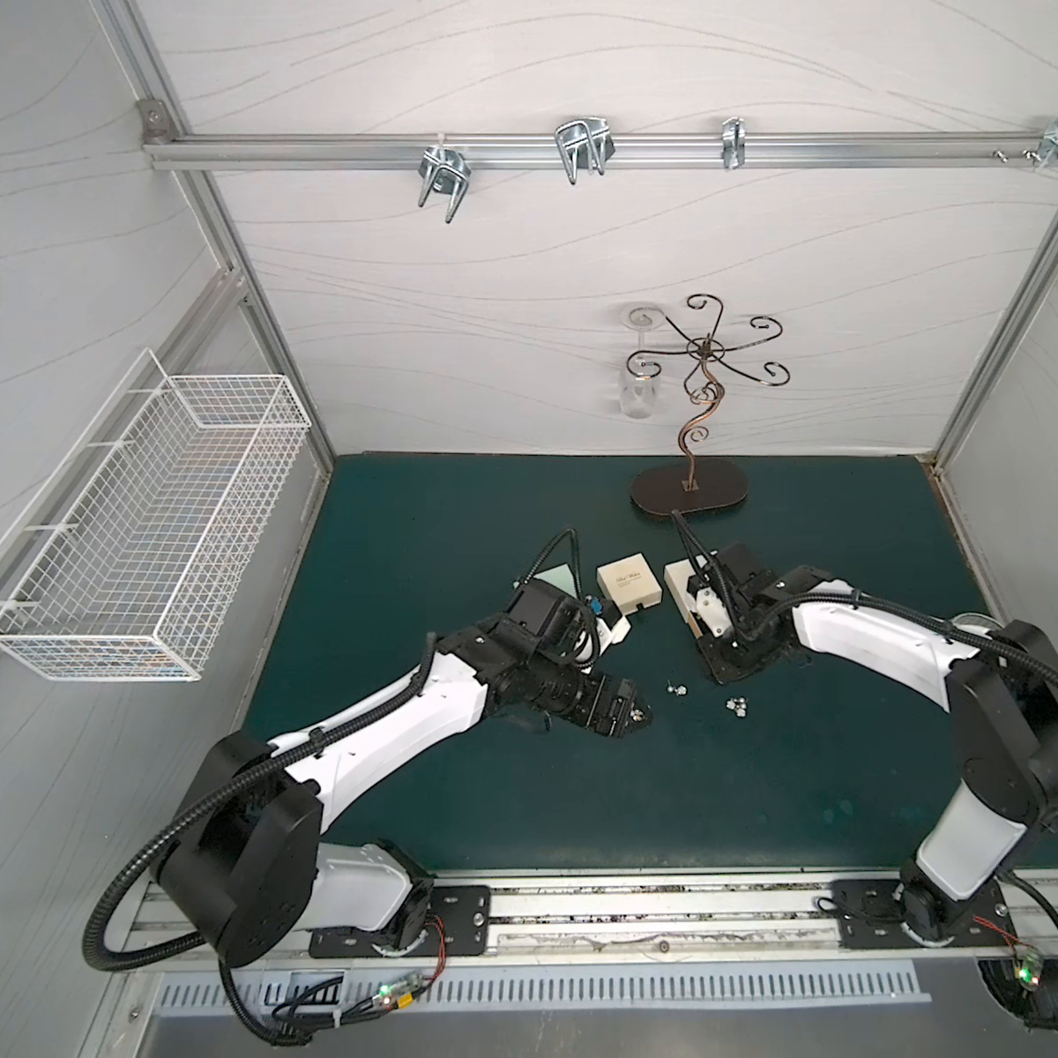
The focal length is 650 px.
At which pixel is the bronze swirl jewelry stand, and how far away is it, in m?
(708, 374), 0.988 m
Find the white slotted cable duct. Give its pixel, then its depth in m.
(876, 985), 0.717 m
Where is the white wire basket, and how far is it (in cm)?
(212, 460), 79.0 cm
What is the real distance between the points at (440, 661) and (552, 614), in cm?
12.8
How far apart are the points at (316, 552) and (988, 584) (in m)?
1.169
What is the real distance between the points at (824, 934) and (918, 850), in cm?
17.8
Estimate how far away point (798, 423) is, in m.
1.174
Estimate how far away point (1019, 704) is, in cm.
53.0
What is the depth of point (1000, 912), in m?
0.754
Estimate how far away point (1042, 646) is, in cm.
50.1
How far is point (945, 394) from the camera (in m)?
1.164
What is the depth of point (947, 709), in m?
0.500
